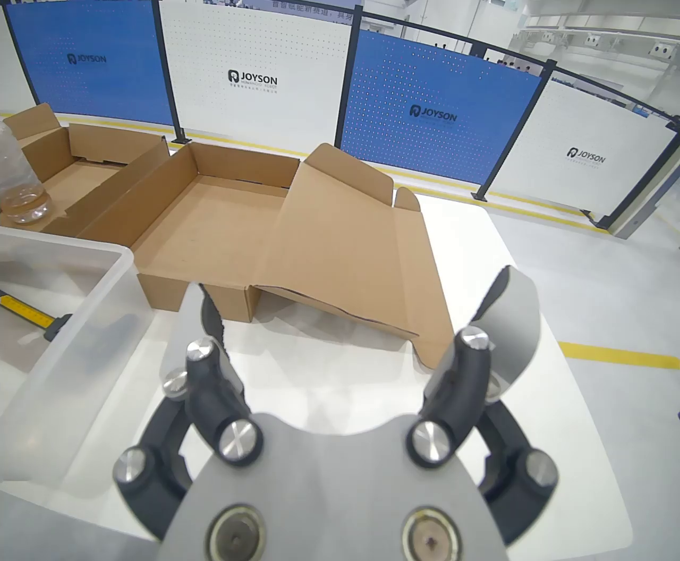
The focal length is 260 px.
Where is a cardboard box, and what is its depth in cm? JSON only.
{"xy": [218, 219], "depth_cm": 42.5}
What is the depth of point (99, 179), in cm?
44.9
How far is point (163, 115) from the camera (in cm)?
220.5
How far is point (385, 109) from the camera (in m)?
2.06
